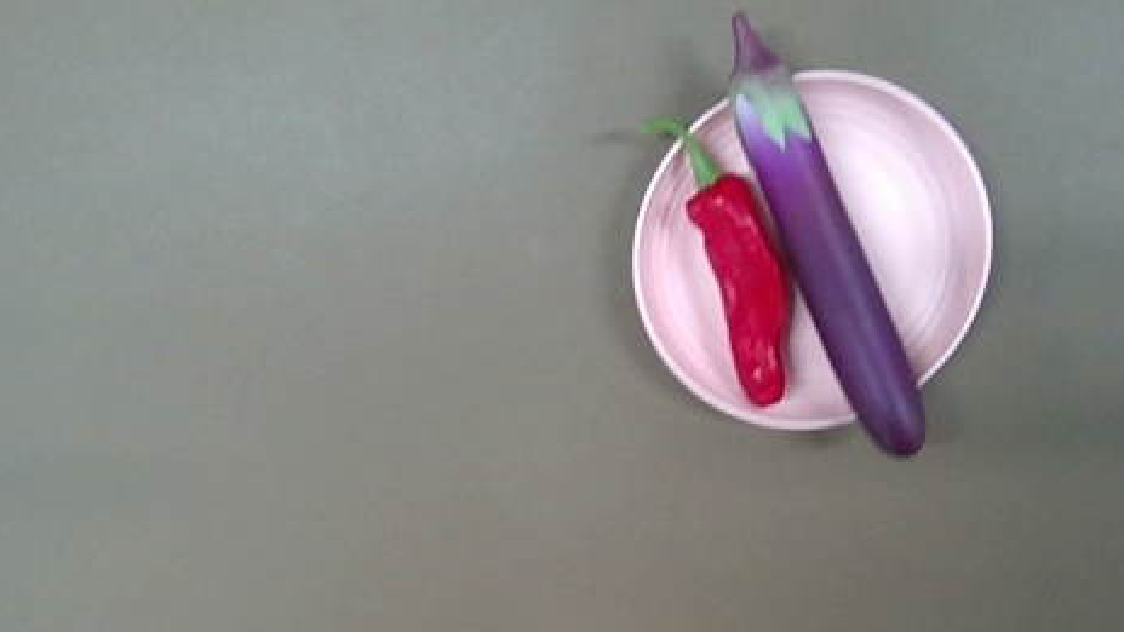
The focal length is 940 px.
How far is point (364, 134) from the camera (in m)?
0.565
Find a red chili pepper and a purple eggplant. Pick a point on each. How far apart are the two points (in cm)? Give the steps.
Red chili pepper: at (744, 260), depth ≈ 51.9 cm
Purple eggplant: at (836, 284), depth ≈ 50.2 cm
Difference across the image ≈ 4.9 cm
Depth difference = 51.9 - 50.2 = 1.7 cm
Straight-line distance = √(difference across the image² + depth difference²) = √(4.9² + 1.7²) = 5.2 cm
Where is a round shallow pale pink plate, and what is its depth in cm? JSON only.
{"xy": [907, 175], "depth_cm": 52.9}
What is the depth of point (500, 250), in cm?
57.5
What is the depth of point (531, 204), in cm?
56.5
